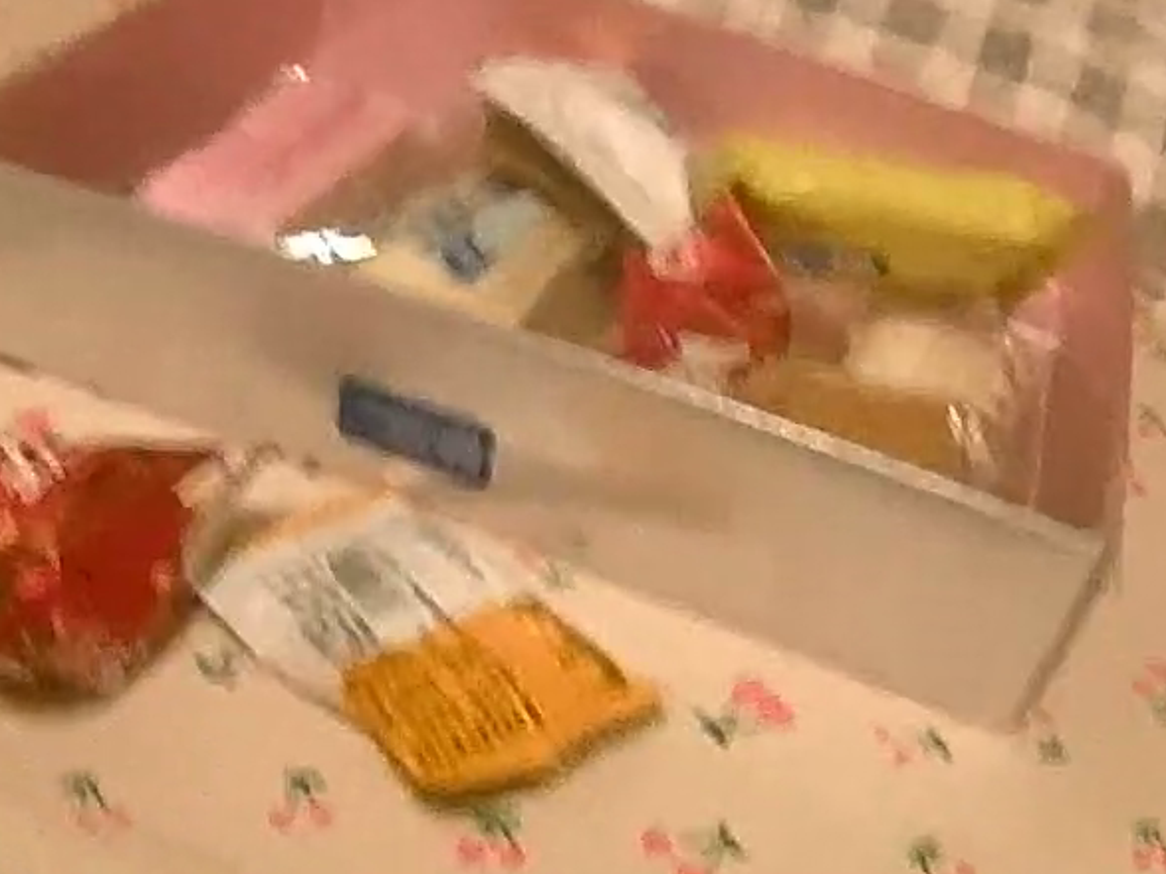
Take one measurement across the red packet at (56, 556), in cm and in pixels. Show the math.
Real span ≈ 3.9 cm
Opposite edges: (36, 686), (74, 445)
Span in pixels = √((74 − 36)² + (686 − 445)²) = 244 px
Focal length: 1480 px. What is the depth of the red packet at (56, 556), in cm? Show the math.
Distance = focal length × real span ÷ span in pixels = 1480 × 3.9 ÷ 244 = 23.7 cm
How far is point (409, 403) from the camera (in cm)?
27.1
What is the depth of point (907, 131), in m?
0.40
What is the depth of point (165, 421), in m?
0.29
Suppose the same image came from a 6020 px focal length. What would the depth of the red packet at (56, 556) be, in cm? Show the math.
Distance = focal length × real span ÷ span in pixels = 6020 × 3.9 ÷ 244 = 96.2 cm
